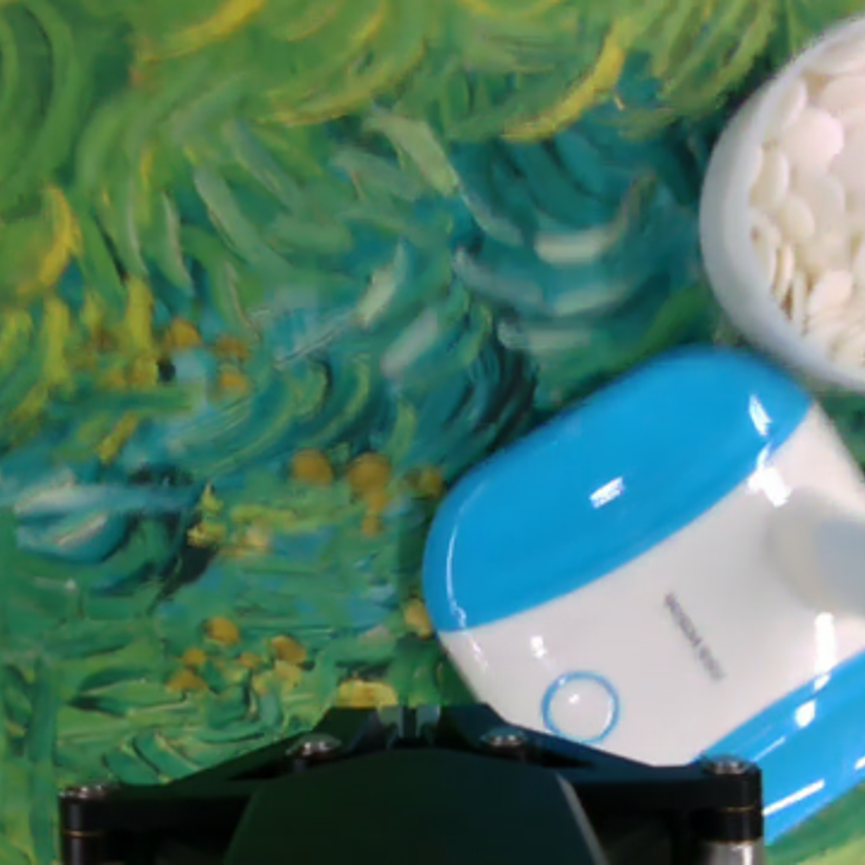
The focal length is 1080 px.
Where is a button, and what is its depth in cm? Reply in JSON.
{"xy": [582, 707], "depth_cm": 38.1}
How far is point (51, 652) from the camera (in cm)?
38.6
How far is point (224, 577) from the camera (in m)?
0.391
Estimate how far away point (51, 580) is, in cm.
38.5
